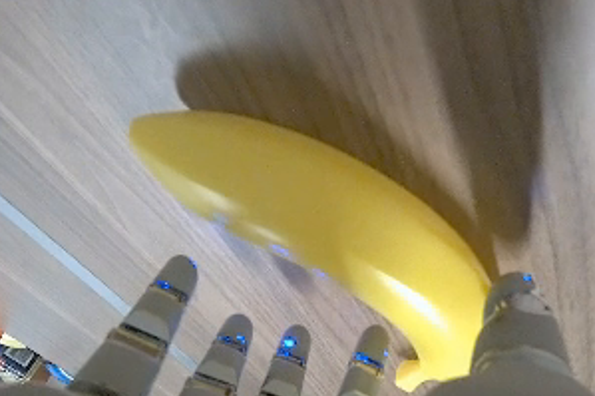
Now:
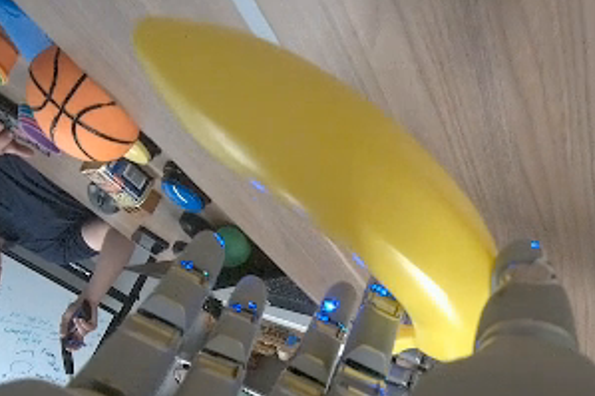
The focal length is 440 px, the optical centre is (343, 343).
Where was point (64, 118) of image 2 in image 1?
out of view
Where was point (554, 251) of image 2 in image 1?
out of view
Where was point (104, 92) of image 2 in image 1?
out of view
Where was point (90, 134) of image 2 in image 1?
out of view
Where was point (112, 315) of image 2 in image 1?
out of view
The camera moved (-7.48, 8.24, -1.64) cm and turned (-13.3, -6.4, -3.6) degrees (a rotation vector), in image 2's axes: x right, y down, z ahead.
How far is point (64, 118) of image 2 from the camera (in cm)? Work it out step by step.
In image 1: out of view, so can't triangulate
Estimated depth ≈ 47.0 cm
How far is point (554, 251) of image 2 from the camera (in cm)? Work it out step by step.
In image 1: out of view, so can't triangulate
Estimated depth ≈ 38.6 cm
